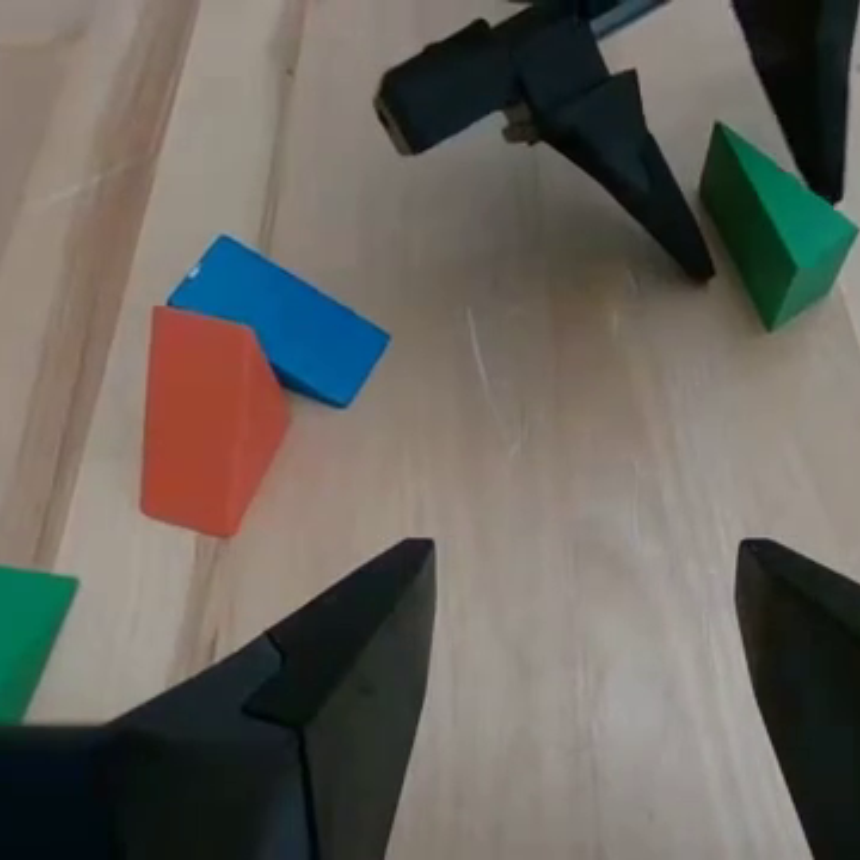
Facing the camera, which way do I nudge the red wedge block at 218,414 so it gets nearer the green block at 787,237, my left or right? Left.
Picture this frame reflected across its vertical center line. On which side of the green block at 787,237, left or right, does the red wedge block at 218,414 land? Right.
